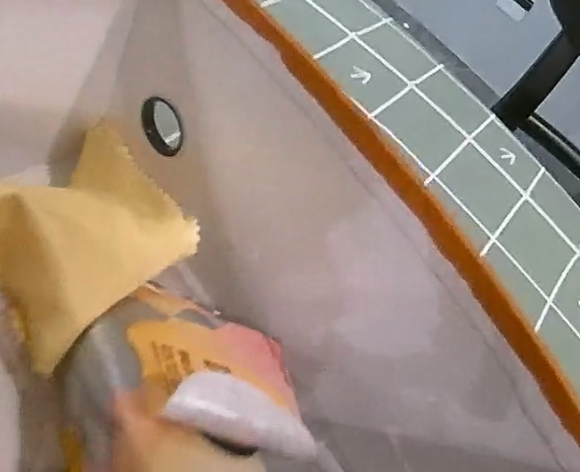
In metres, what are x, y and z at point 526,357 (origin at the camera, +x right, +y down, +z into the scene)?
(0.062, 0.029, 0.164)

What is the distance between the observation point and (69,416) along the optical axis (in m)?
0.157

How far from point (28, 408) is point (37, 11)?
0.416 feet

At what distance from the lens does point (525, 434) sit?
167mm

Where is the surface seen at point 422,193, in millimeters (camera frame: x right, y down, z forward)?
(36, -12, 176)

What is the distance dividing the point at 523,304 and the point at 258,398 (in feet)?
0.767

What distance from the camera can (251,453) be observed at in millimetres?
139

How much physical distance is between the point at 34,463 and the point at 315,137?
121 millimetres

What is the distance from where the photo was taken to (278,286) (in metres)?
0.229

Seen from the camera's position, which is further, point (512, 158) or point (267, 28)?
point (512, 158)

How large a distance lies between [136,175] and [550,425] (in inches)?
6.36

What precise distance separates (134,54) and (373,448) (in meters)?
0.163

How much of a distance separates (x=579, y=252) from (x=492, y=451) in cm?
25.0

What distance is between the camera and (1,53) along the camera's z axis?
20.5 cm

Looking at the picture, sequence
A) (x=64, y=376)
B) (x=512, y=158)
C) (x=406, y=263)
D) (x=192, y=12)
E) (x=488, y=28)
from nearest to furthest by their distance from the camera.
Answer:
(x=64, y=376) < (x=406, y=263) < (x=192, y=12) < (x=512, y=158) < (x=488, y=28)

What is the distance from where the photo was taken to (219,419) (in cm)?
13.6

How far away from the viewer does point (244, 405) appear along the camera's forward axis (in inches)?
5.62

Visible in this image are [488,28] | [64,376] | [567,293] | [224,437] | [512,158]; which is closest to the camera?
[224,437]

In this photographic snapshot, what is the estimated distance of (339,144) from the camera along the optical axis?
192 millimetres

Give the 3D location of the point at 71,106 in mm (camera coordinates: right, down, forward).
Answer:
(-84, -53, 251)

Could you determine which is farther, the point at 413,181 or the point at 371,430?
the point at 371,430

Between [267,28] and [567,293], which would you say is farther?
[567,293]

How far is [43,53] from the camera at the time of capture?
21.7cm
